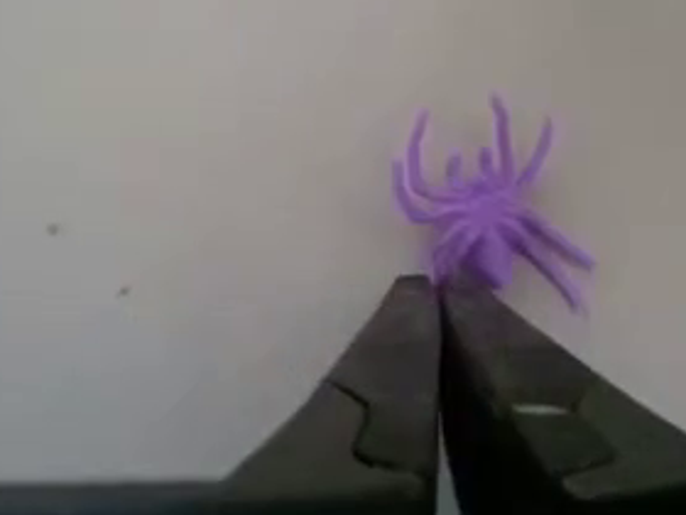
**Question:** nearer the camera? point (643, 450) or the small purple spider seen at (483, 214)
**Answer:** Point (643, 450).

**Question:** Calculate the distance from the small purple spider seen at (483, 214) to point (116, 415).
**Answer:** 2.0 inches.

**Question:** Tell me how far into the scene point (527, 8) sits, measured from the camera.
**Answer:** 4.2 inches.

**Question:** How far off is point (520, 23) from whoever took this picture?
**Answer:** 4.2 inches.

